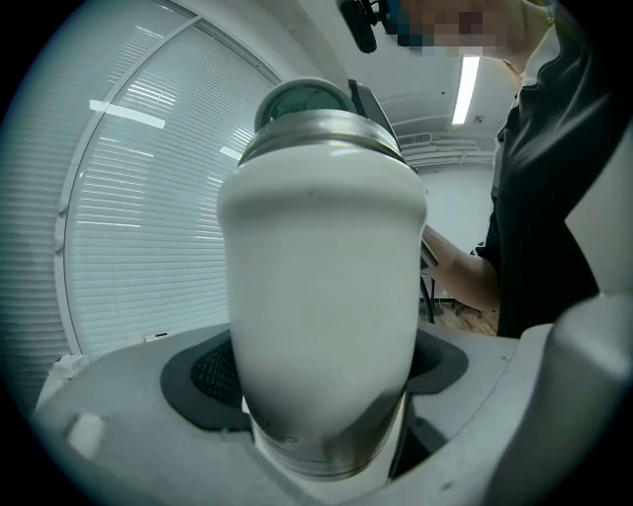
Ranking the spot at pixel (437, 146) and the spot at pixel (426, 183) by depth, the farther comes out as the spot at pixel (426, 183).
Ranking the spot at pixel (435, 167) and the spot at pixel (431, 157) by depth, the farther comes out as the spot at pixel (435, 167).
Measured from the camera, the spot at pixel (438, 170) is 227 cm away.
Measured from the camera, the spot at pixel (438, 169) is 227 cm away.
